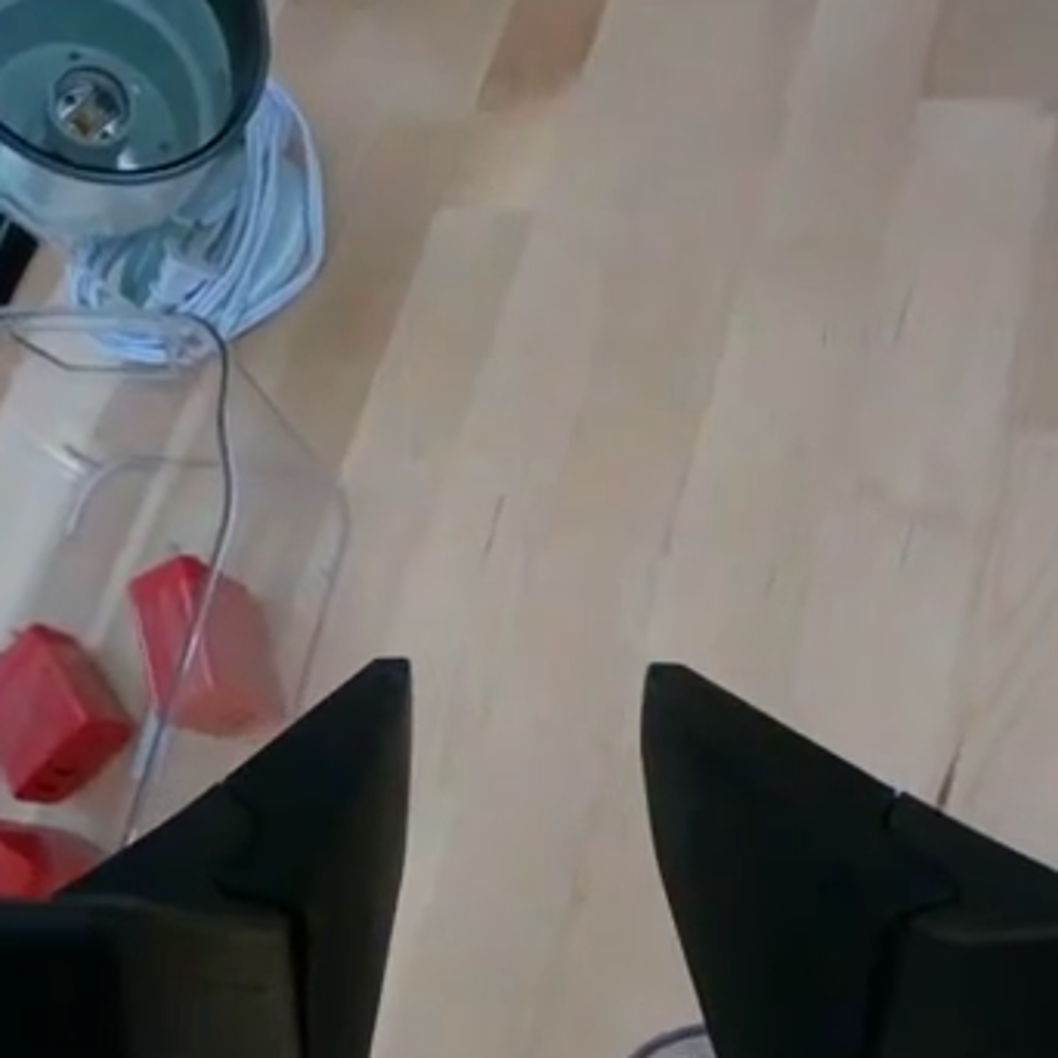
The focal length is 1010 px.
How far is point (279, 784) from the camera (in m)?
0.074
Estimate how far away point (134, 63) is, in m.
0.410
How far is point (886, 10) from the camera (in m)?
0.396
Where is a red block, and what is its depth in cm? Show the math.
Pixel: (38, 700)
Edges: (3, 650), (85, 777)
Size in the image = √((85 − 3)² + (777 − 650)²) = 151 px
Actual size ≈ 6.2 cm
Depth = focal length × actual size ÷ size in the image = 1010 × 6.2 ÷ 151 = 41.5 cm
